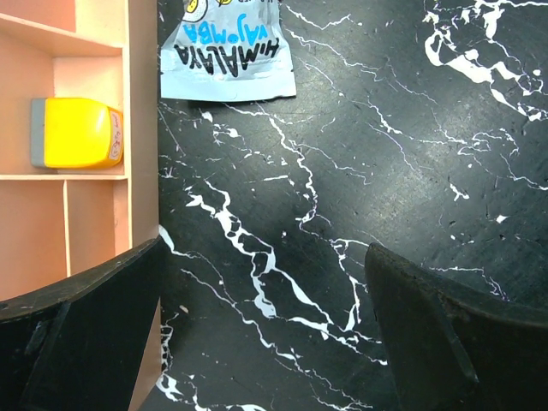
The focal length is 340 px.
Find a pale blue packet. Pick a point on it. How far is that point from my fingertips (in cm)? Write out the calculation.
Where the fingertips would meet: pixel (263, 250), depth ≈ 14.9 cm
Pale blue packet: pixel (227, 53), depth ≈ 22.0 cm
Forward = object depth - fingertip depth = 22.0 - 14.9 = 7.1 cm
Right of the fingertips ≈ -2.5 cm
Down from the fingertips ≈ -12.0 cm
Straight-line distance = √(forward² + right² + down²) = √(7.1² + (-2.5)² + (-12.0)²) = 14.2 cm
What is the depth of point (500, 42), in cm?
21.8
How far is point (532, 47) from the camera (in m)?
0.217
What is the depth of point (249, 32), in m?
0.212
